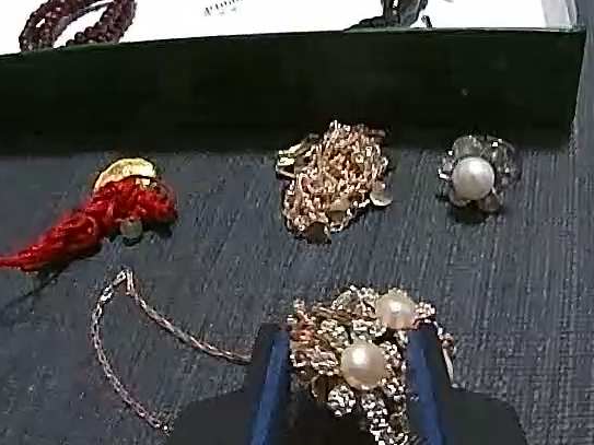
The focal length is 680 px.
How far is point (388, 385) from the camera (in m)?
0.13
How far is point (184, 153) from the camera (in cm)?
21.0
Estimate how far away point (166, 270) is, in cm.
17.6
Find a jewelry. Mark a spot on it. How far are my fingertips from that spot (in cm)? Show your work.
Where the fingertips would meet: at (354, 365), depth ≈ 12.9 cm
Jewelry: at (334, 172), depth ≈ 18.5 cm
Ahead = object depth - fingertip depth = 18.5 - 12.9 = 5.6 cm
Right of the fingertips ≈ -0.5 cm
Down from the fingertips ≈ -3.8 cm
Total distance = √(ahead² + right² + down²) = √(5.6² + (-0.5)² + (-3.8)²) = 6.8 cm
